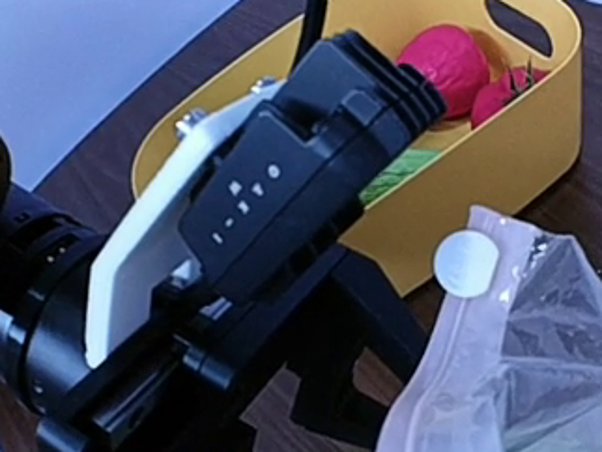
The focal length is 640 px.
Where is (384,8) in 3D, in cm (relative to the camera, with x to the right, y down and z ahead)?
(6.6, -18.2, 50.6)

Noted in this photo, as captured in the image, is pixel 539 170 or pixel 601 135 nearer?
pixel 539 170

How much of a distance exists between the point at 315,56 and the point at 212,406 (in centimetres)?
8.5

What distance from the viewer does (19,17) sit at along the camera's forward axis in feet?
2.357

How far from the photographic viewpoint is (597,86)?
1.559ft

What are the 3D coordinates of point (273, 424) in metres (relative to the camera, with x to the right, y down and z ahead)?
(-0.020, 0.139, 0.429)

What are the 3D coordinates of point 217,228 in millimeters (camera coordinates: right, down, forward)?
(-15, 0, 116)

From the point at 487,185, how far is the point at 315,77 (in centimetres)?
30.0

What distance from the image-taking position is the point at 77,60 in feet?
2.573

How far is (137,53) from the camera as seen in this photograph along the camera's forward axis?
0.824 meters

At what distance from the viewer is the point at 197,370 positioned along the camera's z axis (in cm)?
14.4

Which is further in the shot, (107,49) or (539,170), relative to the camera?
(107,49)

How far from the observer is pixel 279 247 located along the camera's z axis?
114 millimetres

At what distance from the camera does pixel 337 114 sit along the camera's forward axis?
3.98 inches

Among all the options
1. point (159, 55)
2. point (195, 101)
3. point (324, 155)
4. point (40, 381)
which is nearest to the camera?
point (324, 155)

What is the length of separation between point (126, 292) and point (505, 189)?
1.041 feet

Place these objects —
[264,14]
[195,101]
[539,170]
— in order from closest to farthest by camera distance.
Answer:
[539,170] < [195,101] < [264,14]

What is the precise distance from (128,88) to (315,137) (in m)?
0.797

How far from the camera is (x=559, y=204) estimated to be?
42.8cm

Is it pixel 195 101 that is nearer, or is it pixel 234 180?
pixel 234 180

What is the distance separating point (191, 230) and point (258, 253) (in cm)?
1.4

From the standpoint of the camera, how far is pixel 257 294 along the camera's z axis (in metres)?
0.123

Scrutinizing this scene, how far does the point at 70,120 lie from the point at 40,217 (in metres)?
0.691
